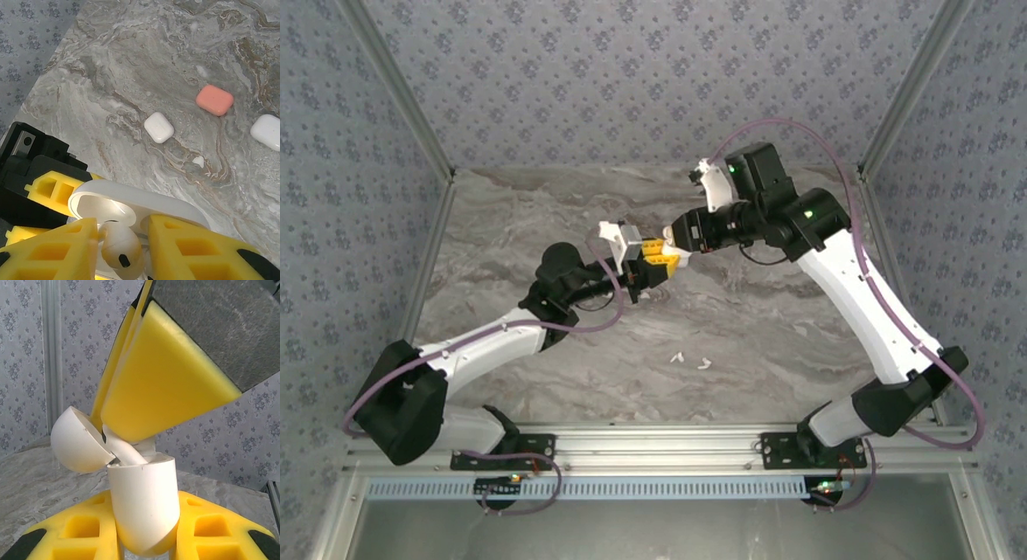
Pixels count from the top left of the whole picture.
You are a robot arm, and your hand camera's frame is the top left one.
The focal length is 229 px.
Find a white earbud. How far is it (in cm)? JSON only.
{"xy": [120, 247], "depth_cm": 8.6}
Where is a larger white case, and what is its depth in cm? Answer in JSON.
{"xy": [273, 132], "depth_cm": 34.4}
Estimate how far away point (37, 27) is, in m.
0.66
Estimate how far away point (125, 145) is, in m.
0.48
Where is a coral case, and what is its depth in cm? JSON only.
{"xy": [215, 99], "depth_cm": 39.9}
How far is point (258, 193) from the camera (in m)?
0.35
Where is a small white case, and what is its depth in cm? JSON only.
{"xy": [158, 127], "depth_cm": 43.5}
